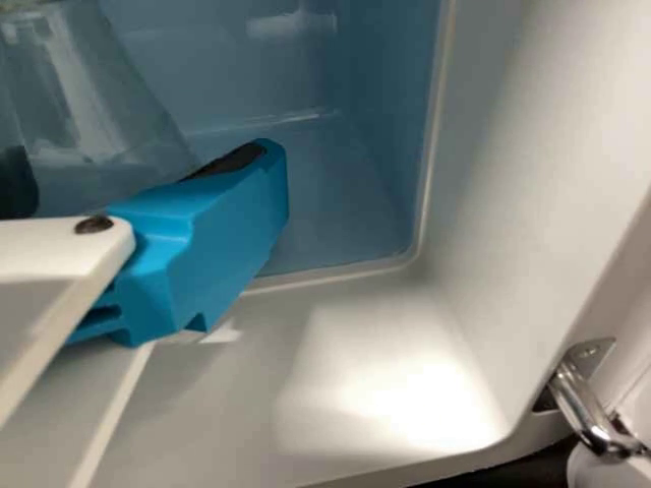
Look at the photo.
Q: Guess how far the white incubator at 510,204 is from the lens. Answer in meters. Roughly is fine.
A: 0.11 m
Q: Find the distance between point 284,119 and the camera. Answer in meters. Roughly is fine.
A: 0.27 m
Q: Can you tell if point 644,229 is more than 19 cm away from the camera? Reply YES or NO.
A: NO
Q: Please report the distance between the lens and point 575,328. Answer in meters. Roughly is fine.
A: 0.10 m
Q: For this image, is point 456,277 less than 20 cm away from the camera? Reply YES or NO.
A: YES
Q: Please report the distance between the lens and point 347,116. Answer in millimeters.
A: 262 mm
